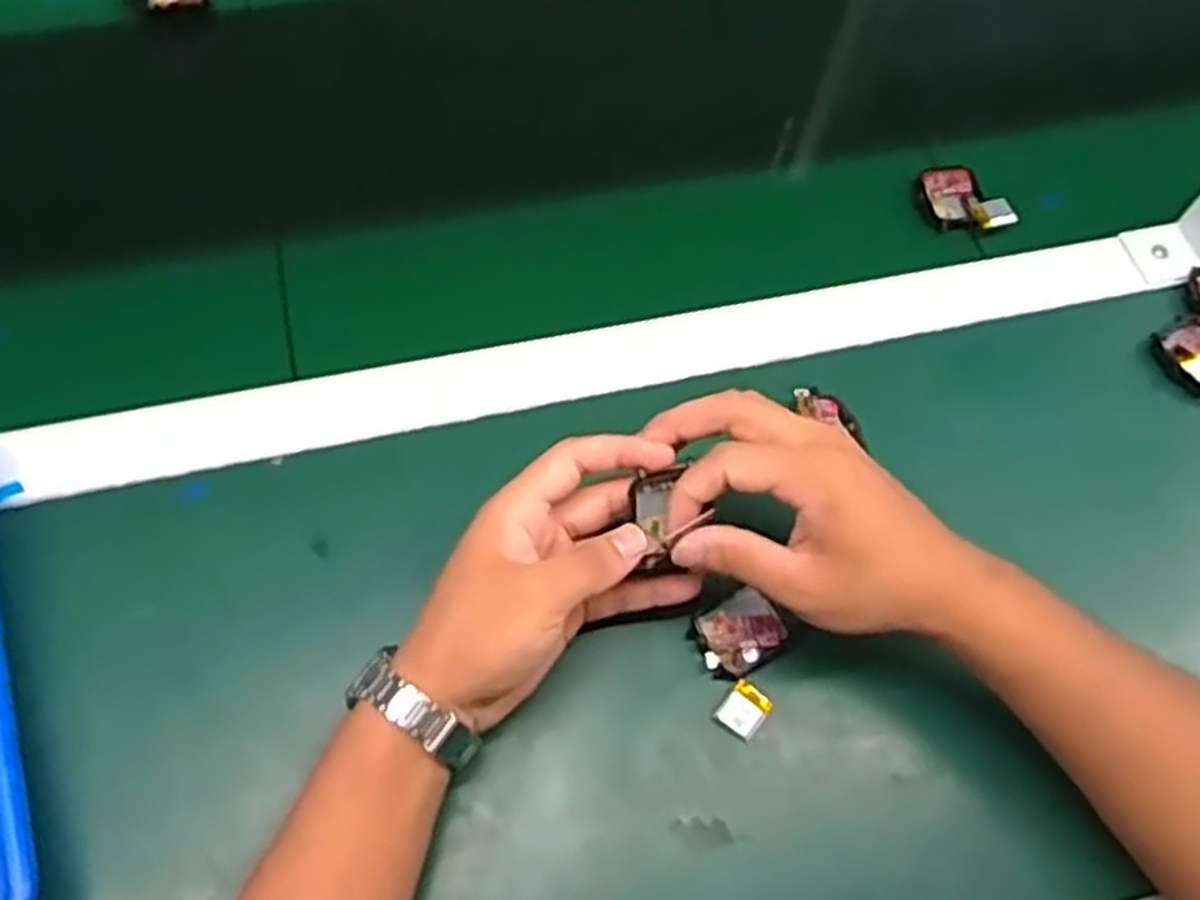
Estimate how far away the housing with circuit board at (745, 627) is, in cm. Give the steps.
Edge pixels: (704, 665), (782, 615)
Real span ≈ 4.5 cm
Span in the image = sqrt((782 - 704)^2 + (665 - 615)^2) = 93 px
Focal length ≈ 950 px
Distance from the camera = focal length * real span / span in the image = 950 * 4.5 / 93 = 46.0 cm
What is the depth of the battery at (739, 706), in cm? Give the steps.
Edge pixels: (759, 689), (728, 729)
Real span ≈ 2.4 cm
Span in the image = sqrt((759 - 728)^2 + (729 - 689)^2) = 51 px
Distance from the camera = focal length * real span / span in the image = 950 * 2.4 / 51 = 44.7 cm
